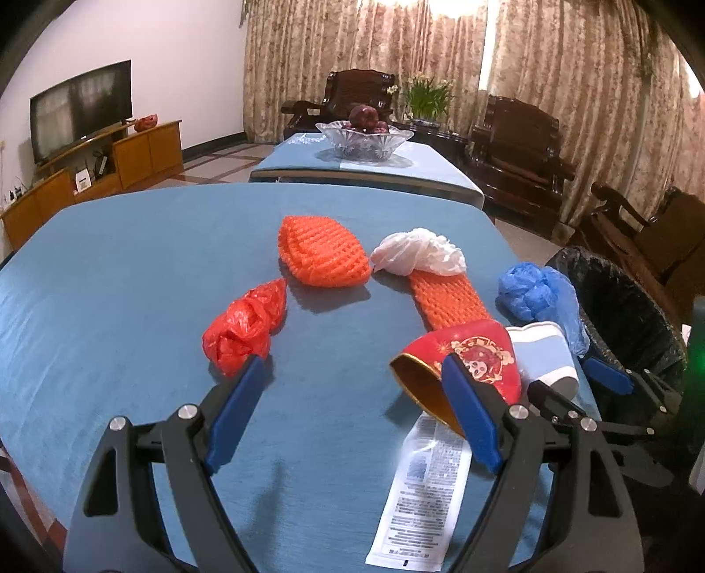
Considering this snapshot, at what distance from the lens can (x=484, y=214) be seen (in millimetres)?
481

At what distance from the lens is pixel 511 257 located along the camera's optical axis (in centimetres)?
36.1

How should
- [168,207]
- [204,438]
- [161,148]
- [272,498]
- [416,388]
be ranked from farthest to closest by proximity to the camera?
[161,148] → [168,207] → [416,388] → [272,498] → [204,438]

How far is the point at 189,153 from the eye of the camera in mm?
2598

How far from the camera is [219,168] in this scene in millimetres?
2301

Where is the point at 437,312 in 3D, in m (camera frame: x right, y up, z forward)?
(0.074, -0.020, 0.233)

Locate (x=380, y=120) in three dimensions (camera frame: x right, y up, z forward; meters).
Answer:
(0.253, 1.604, 2.198)

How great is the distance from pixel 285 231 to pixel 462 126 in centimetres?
267.0

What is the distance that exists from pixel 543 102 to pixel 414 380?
288.7 cm

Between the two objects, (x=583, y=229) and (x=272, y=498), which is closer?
(x=272, y=498)

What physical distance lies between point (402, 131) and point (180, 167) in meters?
2.713

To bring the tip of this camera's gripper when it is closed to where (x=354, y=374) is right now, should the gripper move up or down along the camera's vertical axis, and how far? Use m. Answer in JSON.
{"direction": "down", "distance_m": 0.029}

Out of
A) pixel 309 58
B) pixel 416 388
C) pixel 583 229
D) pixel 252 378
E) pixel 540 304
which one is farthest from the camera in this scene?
pixel 309 58

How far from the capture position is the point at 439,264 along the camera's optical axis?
26.3 centimetres

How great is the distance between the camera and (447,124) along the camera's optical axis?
7.201 feet

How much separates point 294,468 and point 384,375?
9.7cm

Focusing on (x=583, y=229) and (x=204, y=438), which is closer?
(x=204, y=438)

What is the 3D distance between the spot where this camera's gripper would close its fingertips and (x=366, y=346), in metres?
0.090

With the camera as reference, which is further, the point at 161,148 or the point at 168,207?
the point at 161,148

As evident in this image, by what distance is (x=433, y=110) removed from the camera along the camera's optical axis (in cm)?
176.4

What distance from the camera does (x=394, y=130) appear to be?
71.2 cm

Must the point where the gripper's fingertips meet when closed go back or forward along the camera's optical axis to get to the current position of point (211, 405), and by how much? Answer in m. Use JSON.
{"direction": "back", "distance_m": 0.057}

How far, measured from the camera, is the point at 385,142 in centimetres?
62.1

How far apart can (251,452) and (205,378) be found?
0.072 metres

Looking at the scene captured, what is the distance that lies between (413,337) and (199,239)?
30.7 centimetres

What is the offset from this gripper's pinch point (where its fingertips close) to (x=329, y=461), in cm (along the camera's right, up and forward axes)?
(-1.5, -7.4, 1.5)

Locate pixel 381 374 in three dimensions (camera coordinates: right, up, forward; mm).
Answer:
(21, -65, 199)
